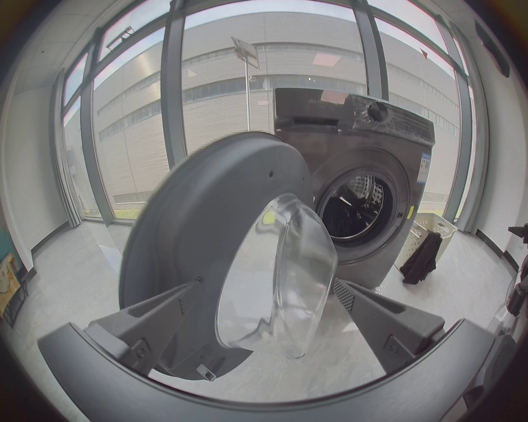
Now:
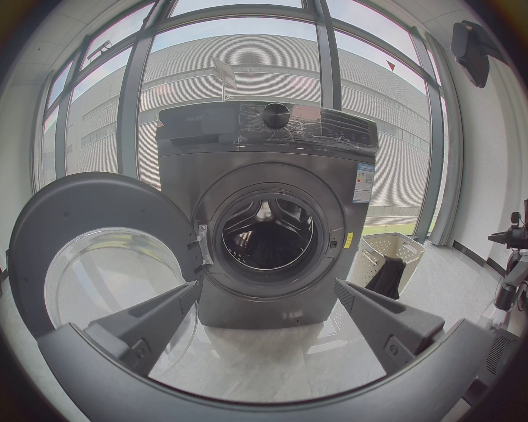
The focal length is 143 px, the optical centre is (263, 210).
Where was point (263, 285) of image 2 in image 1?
[345, 249]
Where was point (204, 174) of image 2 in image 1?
[322, 151]
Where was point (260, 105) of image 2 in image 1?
[365, 100]
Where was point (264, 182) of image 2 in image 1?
[364, 162]
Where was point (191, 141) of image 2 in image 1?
[313, 121]
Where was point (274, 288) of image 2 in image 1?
[353, 252]
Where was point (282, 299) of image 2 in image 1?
[356, 262]
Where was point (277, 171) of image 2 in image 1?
[375, 154]
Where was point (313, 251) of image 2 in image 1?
[385, 220]
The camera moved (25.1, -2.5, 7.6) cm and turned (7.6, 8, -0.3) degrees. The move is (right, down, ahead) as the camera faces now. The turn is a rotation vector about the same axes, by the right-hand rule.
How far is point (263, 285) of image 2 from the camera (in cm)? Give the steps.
In image 1: (345, 249)
Lens distortion: too large to triangulate
Depth by eye ≈ 44.3 cm
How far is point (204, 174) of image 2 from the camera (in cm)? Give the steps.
In image 1: (322, 151)
Lens distortion: too large to triangulate
Depth by eye ≈ 32.1 cm
